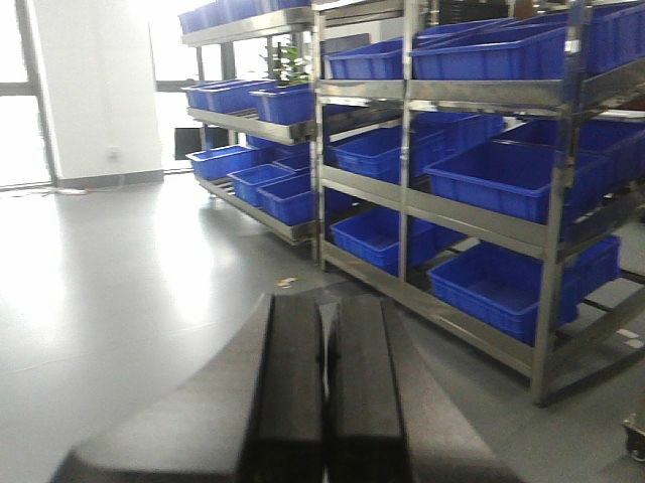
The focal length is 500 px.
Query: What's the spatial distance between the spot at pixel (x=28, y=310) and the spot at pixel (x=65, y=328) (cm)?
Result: approx 32 cm
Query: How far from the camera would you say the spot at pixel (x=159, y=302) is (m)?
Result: The camera is 2.45 m from the spot at pixel (x=159, y=302).
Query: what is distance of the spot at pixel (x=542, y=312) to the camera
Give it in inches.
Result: It's about 60 in away.
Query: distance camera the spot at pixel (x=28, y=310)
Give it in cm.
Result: It's 242 cm away.
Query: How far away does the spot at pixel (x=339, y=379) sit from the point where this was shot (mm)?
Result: Looks like 82 mm.
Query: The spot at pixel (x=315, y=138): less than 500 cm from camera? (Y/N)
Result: Y
